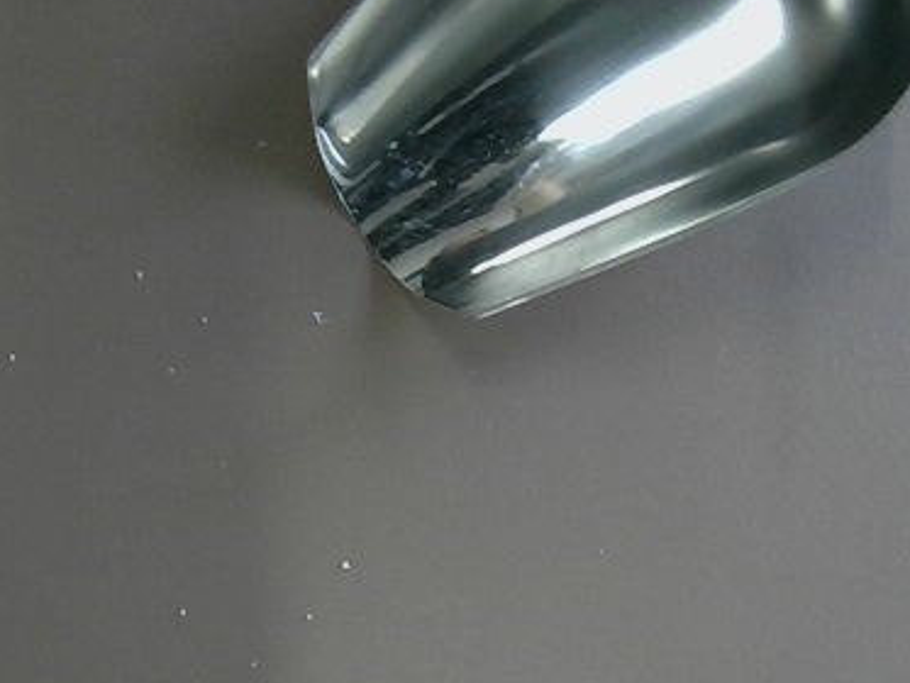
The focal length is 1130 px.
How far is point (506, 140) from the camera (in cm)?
25.6
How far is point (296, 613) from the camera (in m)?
0.288
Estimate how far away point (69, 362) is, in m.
0.278
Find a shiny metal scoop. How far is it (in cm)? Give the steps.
Location: (618, 79)
Edges: (308, 100), (899, 100)
Apparent span = 899 - 308 = 591 px
Physical span ≈ 13.1 cm
Depth = focal length * physical span / apparent span = 1130 * 13.1 / 591 = 25.0 cm
